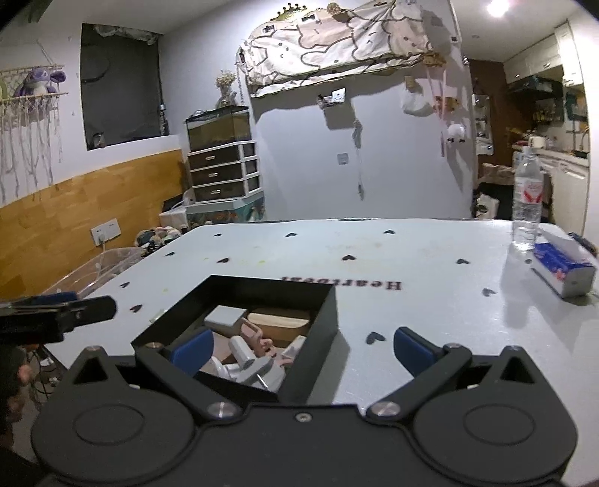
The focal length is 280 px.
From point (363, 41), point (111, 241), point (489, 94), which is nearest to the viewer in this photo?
point (363, 41)

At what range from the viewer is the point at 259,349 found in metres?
0.307

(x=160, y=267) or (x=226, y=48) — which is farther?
(x=226, y=48)

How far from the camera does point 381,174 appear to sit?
4.415 ft

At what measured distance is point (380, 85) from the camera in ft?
3.830

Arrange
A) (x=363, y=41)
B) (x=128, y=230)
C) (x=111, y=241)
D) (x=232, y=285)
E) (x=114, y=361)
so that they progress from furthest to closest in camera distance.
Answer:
(x=128, y=230) > (x=111, y=241) > (x=363, y=41) > (x=232, y=285) > (x=114, y=361)

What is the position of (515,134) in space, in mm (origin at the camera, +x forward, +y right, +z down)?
(2384, 2535, -1340)

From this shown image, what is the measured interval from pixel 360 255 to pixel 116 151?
136.8 cm

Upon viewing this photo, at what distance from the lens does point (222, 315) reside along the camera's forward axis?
0.379 meters

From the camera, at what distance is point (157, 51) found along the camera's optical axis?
4.675ft

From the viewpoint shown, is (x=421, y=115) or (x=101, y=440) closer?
(x=101, y=440)

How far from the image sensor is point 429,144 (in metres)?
1.200

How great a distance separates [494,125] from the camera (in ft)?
8.548

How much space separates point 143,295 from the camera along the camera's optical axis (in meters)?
0.533

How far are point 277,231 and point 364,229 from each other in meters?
0.252

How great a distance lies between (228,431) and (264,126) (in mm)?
1578

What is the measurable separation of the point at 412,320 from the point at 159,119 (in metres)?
1.864

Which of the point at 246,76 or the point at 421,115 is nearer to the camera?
the point at 421,115

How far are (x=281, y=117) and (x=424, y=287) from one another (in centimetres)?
127.1

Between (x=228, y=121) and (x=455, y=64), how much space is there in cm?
118.1

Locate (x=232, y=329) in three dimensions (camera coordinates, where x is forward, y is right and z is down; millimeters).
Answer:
(356, -90, 114)

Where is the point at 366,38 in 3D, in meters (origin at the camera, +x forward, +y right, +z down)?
(1.064, 0.315, -1.005)

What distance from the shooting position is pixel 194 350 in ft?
0.339
